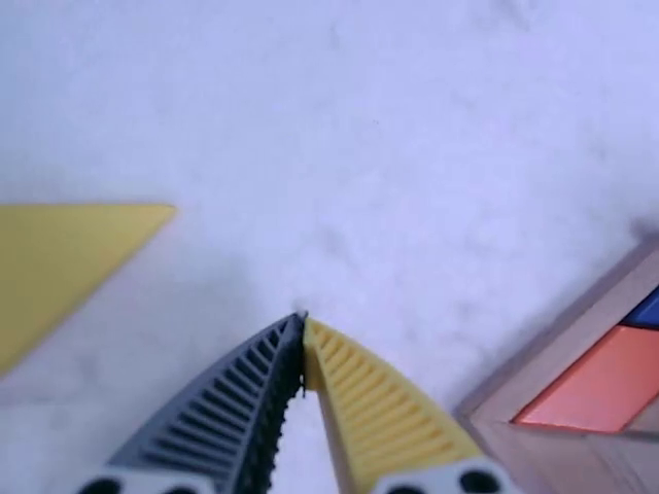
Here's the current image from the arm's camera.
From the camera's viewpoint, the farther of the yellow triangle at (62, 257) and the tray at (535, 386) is the tray.
